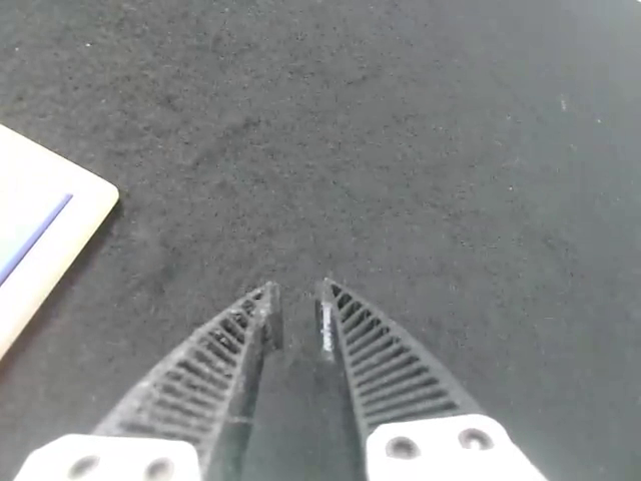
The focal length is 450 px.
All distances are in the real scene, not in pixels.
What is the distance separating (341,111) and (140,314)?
0.129m

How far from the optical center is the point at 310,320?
17.6 cm

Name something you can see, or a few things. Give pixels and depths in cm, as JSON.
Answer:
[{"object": "tray", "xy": [40, 225], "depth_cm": 15.0}]

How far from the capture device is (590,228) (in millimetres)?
243

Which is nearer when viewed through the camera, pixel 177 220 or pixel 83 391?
pixel 83 391

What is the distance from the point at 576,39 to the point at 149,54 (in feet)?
0.913

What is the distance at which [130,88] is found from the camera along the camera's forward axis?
18.8 cm

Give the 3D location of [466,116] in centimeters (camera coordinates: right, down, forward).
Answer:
(8.1, -6.3, 24.5)

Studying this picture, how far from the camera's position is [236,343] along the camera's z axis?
0.348 feet

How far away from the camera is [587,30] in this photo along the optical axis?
0.319 metres

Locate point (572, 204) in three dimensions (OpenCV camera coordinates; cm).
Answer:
(13.9, -1.5, 24.6)

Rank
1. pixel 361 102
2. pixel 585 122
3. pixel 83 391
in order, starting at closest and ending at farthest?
pixel 83 391 → pixel 361 102 → pixel 585 122

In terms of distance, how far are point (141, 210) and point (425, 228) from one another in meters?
0.122

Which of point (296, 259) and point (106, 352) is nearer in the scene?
point (106, 352)

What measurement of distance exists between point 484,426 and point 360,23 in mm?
222

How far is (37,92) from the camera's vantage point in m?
0.175

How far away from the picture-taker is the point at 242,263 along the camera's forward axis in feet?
0.578

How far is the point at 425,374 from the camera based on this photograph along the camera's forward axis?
9.4cm
